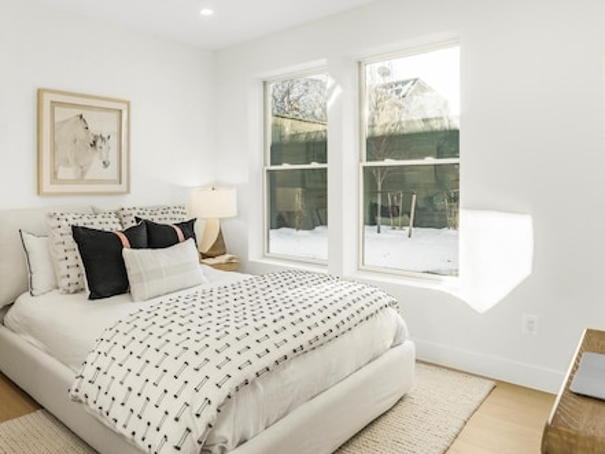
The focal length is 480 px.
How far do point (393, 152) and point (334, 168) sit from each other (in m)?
0.46

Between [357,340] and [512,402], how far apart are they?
44.6 inches

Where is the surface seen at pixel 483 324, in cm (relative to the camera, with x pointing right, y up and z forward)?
(116, -63, 317)

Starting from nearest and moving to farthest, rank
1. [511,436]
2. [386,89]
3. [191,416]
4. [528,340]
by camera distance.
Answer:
[191,416] → [511,436] → [528,340] → [386,89]

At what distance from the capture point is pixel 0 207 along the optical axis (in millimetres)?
3120

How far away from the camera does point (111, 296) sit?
2.69 meters

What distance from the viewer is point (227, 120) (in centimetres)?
453

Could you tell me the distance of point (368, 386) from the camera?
2344mm

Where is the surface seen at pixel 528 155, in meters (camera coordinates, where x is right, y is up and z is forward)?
(1.34, 0.42, 2.96)

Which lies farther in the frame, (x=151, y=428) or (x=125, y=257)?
(x=125, y=257)

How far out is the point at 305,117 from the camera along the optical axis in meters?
4.26

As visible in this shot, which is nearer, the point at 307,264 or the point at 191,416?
the point at 191,416

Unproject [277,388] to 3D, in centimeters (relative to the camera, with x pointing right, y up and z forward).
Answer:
(-10, -62, 182)

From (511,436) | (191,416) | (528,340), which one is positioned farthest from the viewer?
(528,340)

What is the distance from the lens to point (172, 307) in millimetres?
2213

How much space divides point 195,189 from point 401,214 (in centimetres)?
182

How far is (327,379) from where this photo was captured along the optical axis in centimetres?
210

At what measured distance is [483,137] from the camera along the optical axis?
312 centimetres

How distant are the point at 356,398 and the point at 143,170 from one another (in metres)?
2.70

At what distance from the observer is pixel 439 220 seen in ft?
11.6

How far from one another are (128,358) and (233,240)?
2739 mm

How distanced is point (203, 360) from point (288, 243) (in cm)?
278

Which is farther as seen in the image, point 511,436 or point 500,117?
point 500,117
